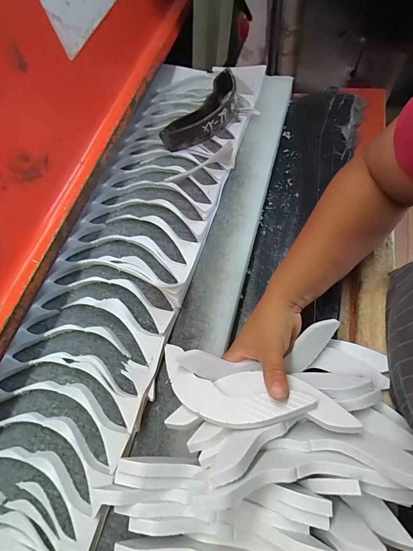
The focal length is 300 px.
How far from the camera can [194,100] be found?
0.619m

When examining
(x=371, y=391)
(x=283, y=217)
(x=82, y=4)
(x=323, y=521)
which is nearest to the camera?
(x=323, y=521)

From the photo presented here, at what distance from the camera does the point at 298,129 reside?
0.606 m

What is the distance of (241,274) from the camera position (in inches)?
17.72

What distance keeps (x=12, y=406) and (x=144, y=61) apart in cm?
56.6

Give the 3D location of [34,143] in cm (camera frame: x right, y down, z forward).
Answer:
(-21.1, -16.3, 37.0)

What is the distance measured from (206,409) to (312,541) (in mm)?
136

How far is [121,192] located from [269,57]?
1.628 meters

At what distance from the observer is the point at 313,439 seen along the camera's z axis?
0.292 metres

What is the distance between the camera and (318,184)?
0.533m

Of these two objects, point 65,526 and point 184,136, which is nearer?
point 65,526

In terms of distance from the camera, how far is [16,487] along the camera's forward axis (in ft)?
1.170

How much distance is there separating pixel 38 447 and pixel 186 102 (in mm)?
641

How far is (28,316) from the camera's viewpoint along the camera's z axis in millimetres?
437

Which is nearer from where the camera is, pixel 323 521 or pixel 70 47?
pixel 323 521

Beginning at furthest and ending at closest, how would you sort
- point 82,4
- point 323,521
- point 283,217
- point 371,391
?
1. point 283,217
2. point 82,4
3. point 371,391
4. point 323,521

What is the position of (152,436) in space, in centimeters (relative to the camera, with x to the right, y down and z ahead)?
(-6.5, 19.5, 36.6)

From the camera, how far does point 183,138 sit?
53.6 centimetres

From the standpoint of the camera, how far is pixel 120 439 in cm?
35.5

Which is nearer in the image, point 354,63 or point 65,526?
point 65,526

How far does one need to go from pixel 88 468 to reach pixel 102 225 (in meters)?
0.345

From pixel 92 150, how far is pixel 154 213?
5.12 inches

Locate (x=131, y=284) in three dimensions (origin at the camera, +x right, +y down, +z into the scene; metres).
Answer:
(-0.110, 0.014, 0.442)
